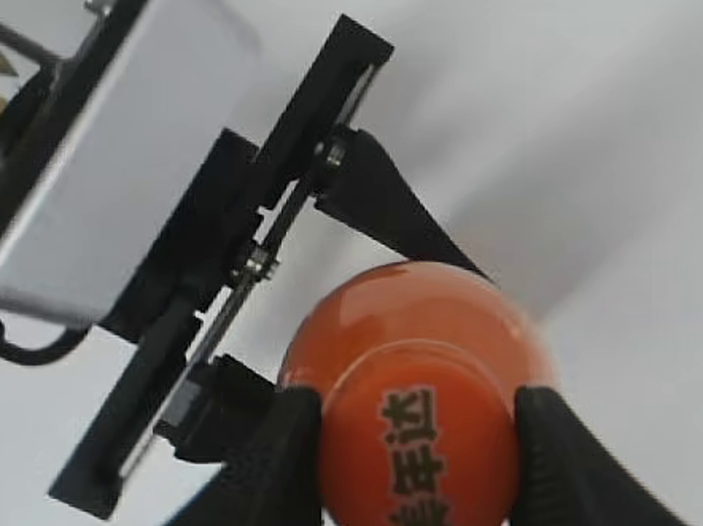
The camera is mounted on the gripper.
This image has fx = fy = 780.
What's the spacing between the jaw tips and the orange cap located at (420, 477)? [millimetres] No need to be exact. 17mm
